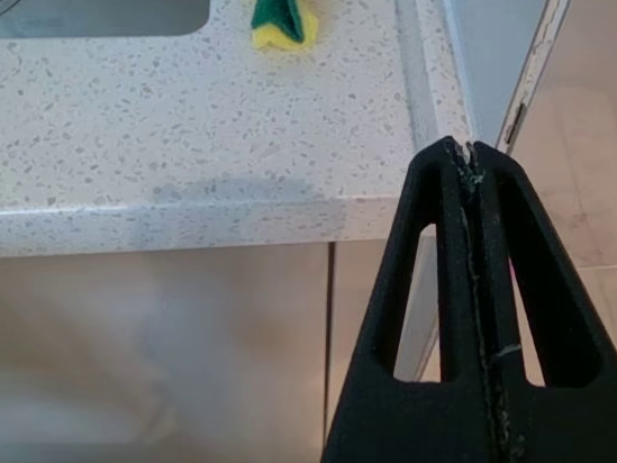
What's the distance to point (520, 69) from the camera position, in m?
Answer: Maybe 0.22 m.
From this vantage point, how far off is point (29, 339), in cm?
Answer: 46 cm, roughly.
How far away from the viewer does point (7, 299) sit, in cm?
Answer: 41 cm, roughly.
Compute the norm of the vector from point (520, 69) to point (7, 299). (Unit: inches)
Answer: Estimated: 12 in.
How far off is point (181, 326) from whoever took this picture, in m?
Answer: 0.45 m, roughly.
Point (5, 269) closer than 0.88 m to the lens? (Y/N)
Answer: Y
